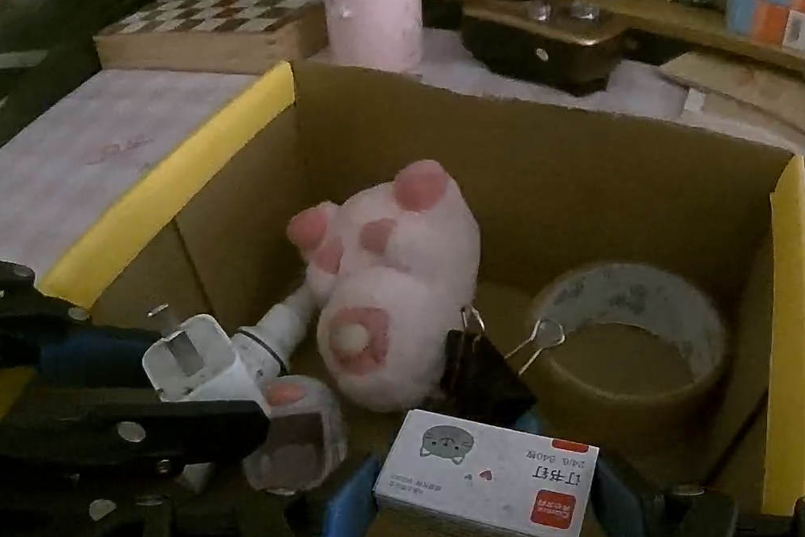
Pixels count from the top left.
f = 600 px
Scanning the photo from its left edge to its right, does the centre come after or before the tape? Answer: before
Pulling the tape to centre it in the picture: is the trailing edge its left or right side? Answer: right
